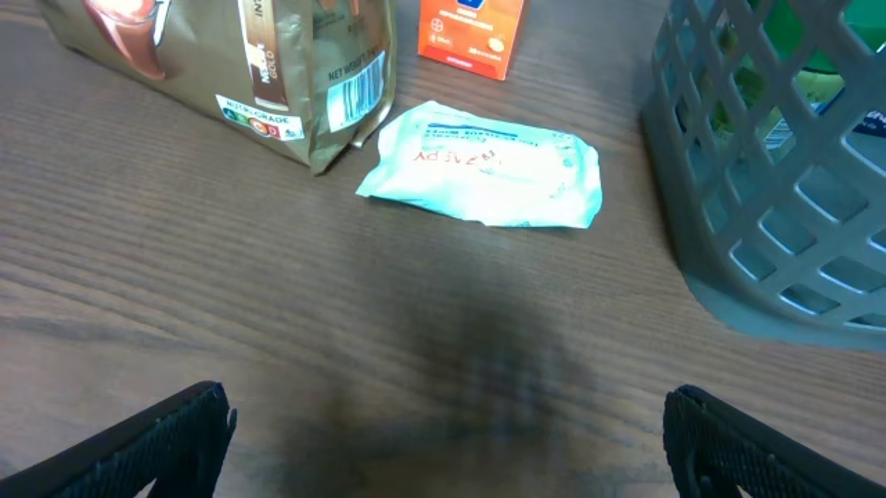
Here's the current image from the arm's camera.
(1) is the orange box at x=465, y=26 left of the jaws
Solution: No
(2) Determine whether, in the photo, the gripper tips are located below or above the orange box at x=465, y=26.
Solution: Below
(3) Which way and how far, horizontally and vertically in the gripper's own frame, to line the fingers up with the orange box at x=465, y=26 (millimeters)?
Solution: Right: 13 mm, up: 75 mm
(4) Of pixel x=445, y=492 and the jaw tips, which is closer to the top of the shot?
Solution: The jaw tips
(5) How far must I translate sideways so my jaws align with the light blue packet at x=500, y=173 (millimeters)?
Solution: Right: 28 mm
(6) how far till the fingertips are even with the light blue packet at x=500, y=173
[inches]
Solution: 6.2 in
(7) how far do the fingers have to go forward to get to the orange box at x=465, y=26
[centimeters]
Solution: 26.7 cm
